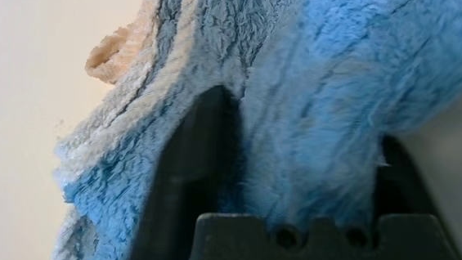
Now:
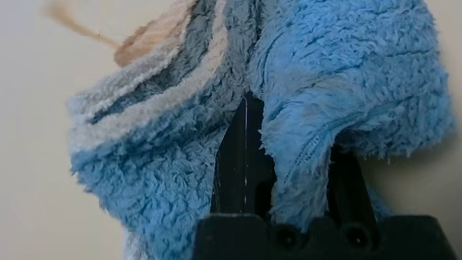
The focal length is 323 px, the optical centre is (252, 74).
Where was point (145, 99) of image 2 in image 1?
moved
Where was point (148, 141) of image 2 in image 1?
moved
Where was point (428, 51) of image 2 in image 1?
moved
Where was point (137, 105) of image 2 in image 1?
moved
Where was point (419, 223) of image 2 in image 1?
on the gripper
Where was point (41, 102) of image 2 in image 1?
out of view
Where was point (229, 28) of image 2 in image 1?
moved
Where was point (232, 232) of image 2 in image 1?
on the gripper
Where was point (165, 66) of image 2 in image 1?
moved
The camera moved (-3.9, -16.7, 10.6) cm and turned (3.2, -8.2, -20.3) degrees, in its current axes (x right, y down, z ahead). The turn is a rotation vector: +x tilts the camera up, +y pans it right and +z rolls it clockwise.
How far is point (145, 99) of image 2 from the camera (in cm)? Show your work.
Same point in image 1: it moved, so can't triangulate
Depth ≈ 10.4 cm
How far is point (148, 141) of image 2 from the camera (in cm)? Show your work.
Same point in image 1: it moved, so can't triangulate
Depth ≈ 9.6 cm
